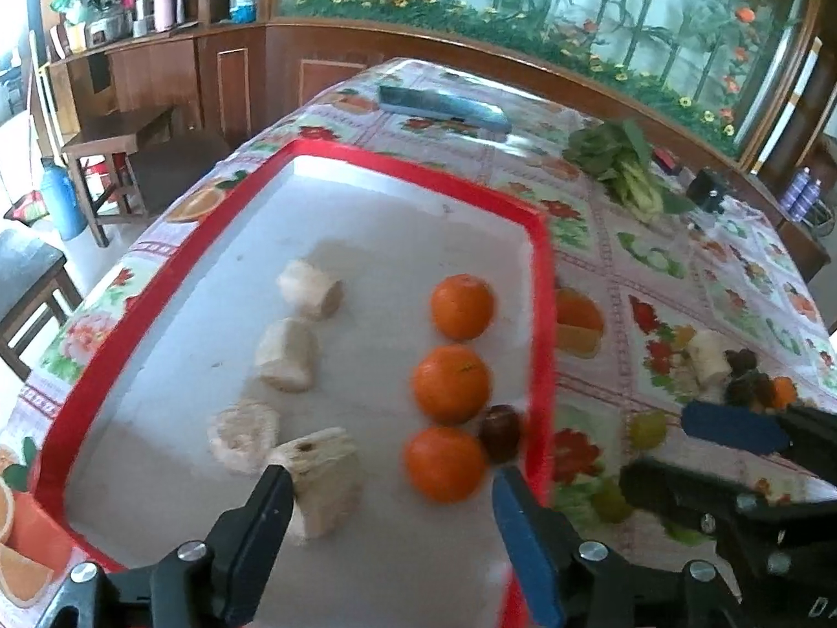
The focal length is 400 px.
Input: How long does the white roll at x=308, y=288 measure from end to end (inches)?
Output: 1.3
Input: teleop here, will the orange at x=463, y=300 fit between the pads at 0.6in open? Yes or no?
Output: No
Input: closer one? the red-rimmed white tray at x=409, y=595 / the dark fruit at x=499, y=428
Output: red-rimmed white tray
